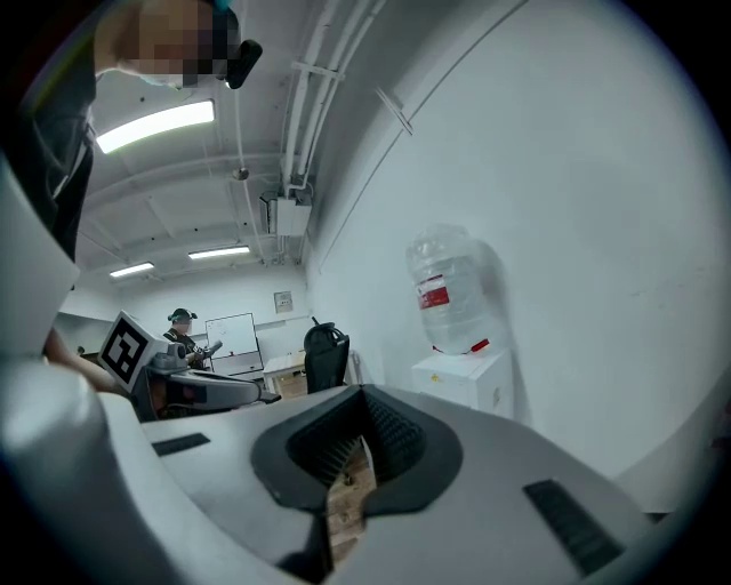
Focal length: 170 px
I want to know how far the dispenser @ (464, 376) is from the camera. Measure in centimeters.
Roughly 43.3 cm from the viewpoint.

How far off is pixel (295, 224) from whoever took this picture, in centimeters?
Roughly 270.8 cm from the viewpoint.

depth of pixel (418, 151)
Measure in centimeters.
Roughly 77.9 cm from the viewpoint.

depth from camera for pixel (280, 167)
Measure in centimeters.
Looks like 202.0 cm.

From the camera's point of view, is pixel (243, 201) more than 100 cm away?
Yes

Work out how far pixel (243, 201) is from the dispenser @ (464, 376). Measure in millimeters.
~3750 mm

